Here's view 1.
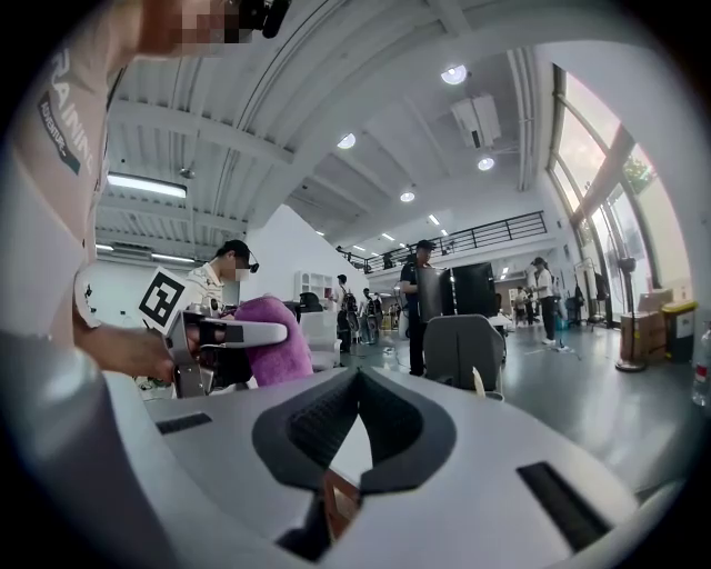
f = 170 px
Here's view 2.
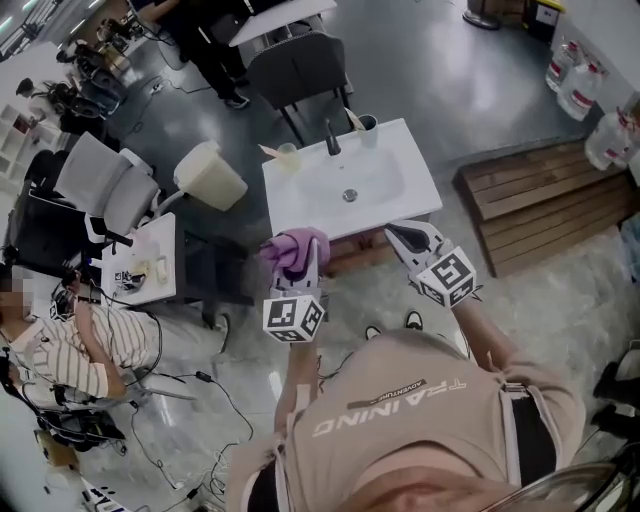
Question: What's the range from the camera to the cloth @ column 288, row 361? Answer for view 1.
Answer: 20 cm

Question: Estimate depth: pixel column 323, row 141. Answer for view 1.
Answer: 126 cm

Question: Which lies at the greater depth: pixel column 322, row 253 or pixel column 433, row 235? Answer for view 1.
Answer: Pixel column 433, row 235

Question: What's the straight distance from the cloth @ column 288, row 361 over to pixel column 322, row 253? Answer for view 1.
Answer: 452 cm

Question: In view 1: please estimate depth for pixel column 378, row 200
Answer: 697 cm

